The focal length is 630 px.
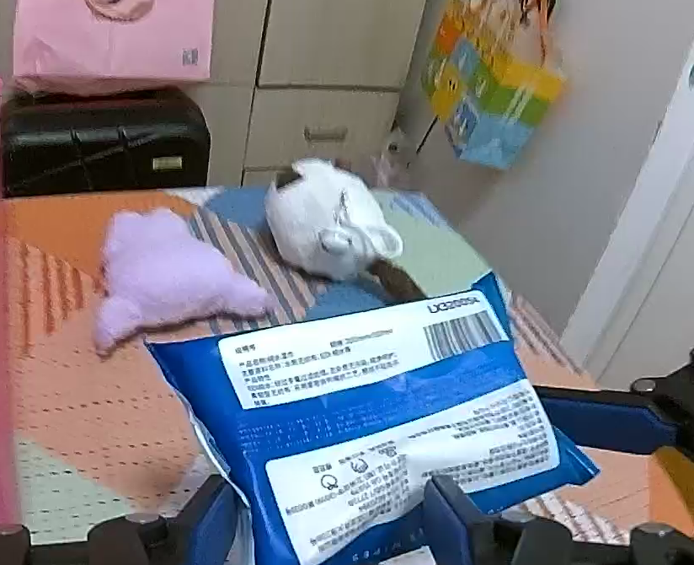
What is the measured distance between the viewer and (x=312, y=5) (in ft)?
3.695

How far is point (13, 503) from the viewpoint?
20.7 centimetres

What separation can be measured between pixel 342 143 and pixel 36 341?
1.109 meters

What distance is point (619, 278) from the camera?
3.042 ft

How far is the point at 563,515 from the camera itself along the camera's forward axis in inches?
11.84

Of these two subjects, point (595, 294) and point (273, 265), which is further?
point (595, 294)

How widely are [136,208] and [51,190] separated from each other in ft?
1.680

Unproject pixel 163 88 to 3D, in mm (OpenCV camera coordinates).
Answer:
(-299, -326, 978)

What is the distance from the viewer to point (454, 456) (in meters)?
0.173

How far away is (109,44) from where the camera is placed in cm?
86.1

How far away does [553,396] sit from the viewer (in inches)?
7.62

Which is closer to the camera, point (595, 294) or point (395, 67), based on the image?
point (595, 294)

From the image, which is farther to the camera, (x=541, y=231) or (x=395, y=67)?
(x=395, y=67)

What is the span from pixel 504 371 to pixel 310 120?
1.162 meters

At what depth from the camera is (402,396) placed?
17.9 cm

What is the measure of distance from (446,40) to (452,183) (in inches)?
11.68

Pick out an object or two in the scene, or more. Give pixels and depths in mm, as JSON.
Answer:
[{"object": "black suitcase", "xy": [104, 142], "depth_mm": 870}, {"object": "patterned tabletop", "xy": [83, 412], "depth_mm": 289}, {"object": "white plush", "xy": [328, 218], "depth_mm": 388}, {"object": "colourful hanging bag", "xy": [488, 83], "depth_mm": 921}, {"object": "pink tote bag", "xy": [117, 8], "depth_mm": 852}, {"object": "purple plush", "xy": [168, 277], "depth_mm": 335}]

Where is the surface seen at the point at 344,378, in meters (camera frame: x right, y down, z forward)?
(-0.001, 0.027, 0.178)
